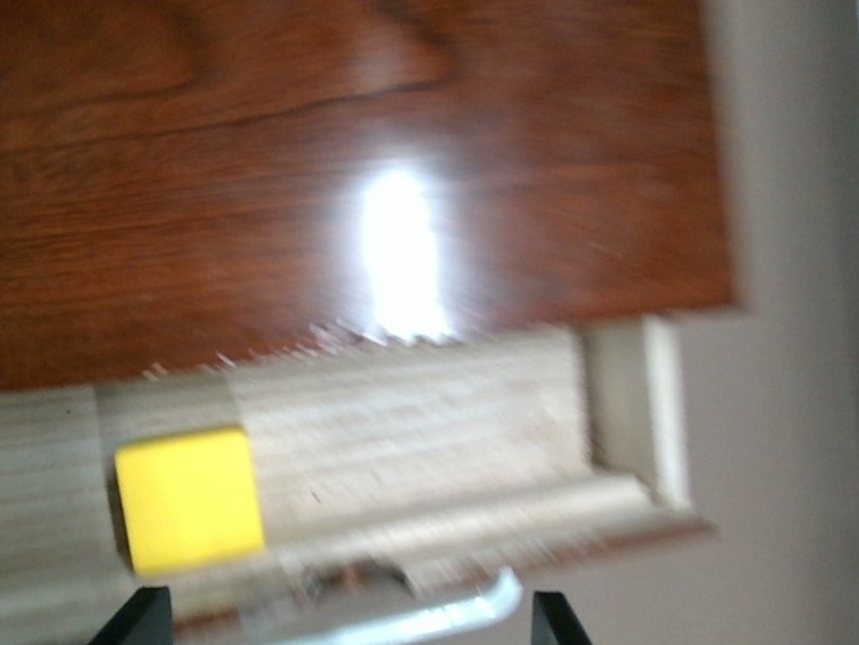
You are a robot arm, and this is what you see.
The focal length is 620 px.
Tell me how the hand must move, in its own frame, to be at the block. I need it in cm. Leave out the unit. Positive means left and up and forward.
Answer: 7.0, 0.5, 7.8
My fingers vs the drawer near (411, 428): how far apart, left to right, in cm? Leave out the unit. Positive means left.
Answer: -1.9
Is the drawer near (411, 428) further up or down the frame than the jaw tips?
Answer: up
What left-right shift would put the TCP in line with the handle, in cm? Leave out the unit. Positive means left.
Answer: 1.1
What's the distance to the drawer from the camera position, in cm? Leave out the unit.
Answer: 30.9
